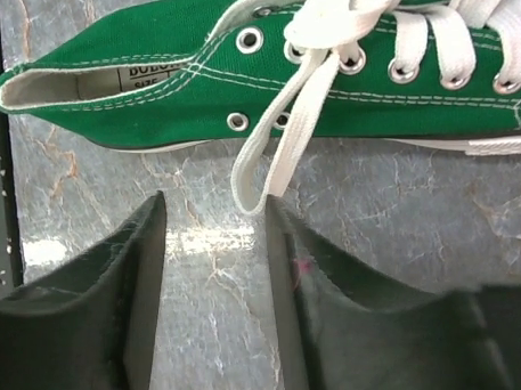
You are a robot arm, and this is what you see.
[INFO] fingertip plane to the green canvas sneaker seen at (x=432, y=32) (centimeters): 3.8
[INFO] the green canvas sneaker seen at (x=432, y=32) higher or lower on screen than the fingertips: higher
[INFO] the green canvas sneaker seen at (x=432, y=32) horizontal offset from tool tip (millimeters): right by 70
